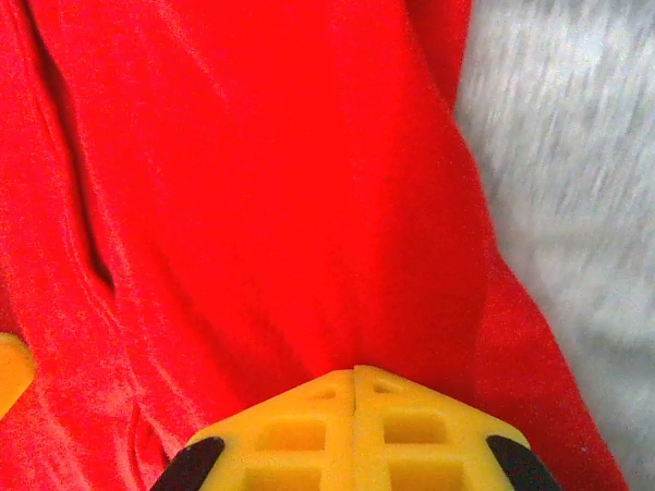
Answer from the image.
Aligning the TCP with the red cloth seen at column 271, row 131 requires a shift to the left.
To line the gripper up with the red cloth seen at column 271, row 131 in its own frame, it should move 0.018m to the left and 0.052m up.
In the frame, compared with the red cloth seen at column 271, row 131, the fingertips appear lower.
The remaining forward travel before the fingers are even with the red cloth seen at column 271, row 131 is 0.021m.
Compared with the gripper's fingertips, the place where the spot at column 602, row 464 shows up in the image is lower.
